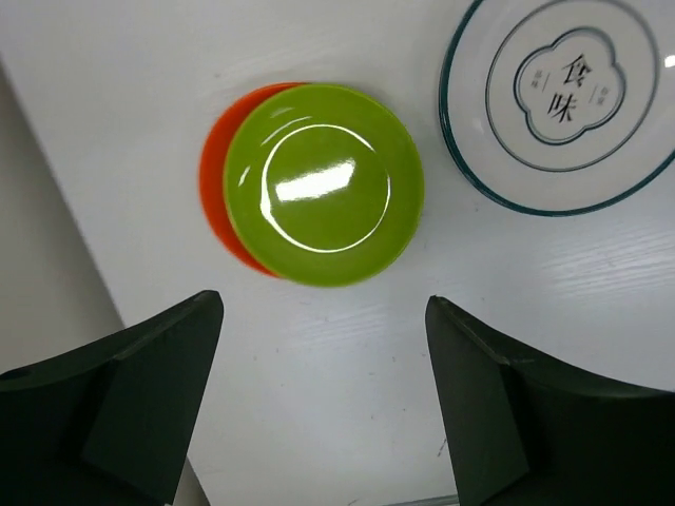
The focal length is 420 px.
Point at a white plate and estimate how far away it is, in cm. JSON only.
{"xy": [556, 95], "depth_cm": 29.5}
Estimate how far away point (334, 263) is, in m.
0.334
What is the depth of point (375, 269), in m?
0.321
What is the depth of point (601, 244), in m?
0.335
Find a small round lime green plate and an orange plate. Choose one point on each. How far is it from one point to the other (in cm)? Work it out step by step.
Small round lime green plate: at (324, 179), depth ≈ 32.0 cm
Orange plate: at (212, 168), depth ≈ 31.4 cm
Difference across the image ≈ 8.5 cm
Depth difference = 32.0 − 31.4 = 0.6 cm
Total distance = √(difference across the image² + depth difference²) = √(8.5² + 0.6²) = 8.5 cm
